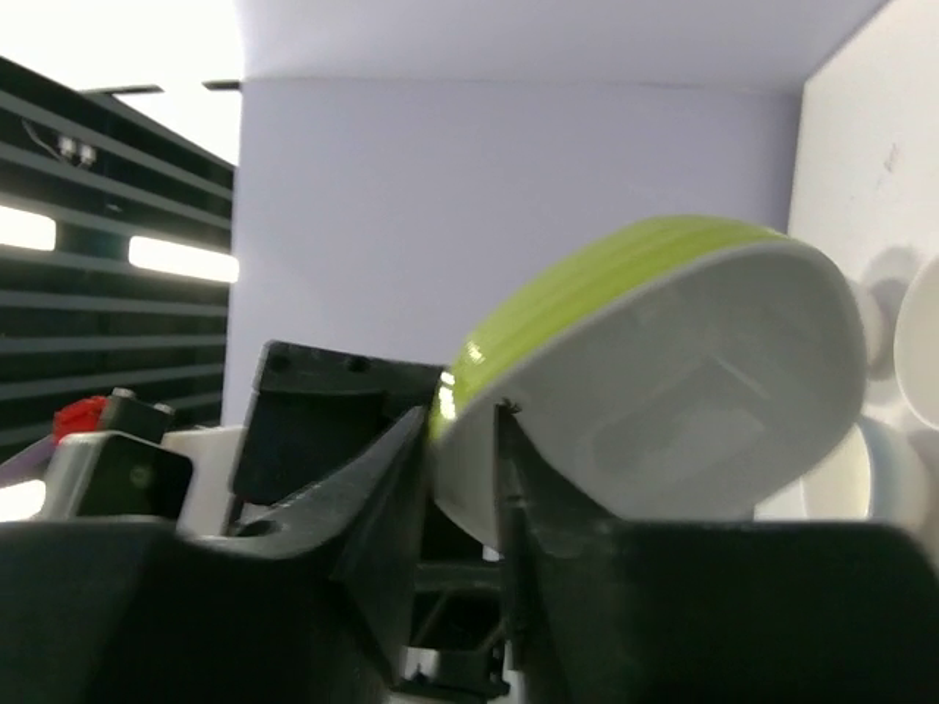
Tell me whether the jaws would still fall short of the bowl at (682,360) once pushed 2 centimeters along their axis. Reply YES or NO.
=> NO
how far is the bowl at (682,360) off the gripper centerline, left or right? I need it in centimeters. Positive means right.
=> 5.6
